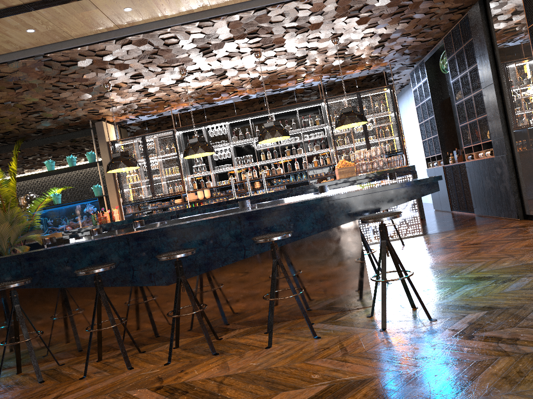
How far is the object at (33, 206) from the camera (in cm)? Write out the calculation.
Opposite edges: (21, 207), (43, 207)
True size ≈ 53.6 cm
Size in pixels = 43 − 21 = 22 px
Focal length ≈ 460 px
Depth = focal length × true size ÷ size in pixels = 460 × 53.6 ÷ 22 = 1120.7 cm
